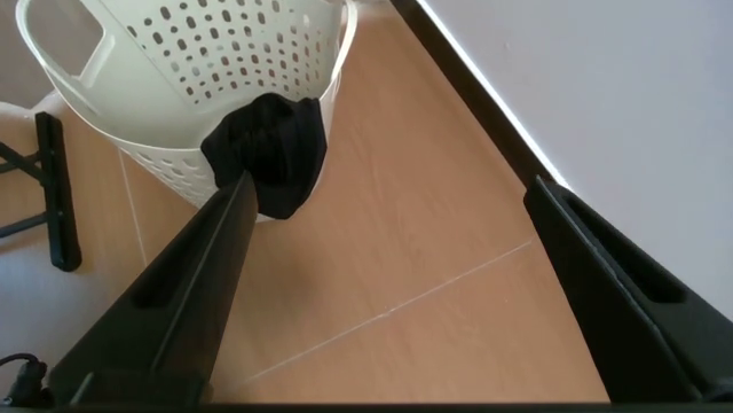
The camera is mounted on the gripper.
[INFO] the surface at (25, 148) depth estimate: 85.7 cm
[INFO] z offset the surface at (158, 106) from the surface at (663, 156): 19.1 cm
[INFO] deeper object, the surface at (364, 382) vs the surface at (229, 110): The surface at (229, 110)
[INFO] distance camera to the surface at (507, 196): 84.3 cm
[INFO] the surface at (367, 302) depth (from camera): 73.4 cm
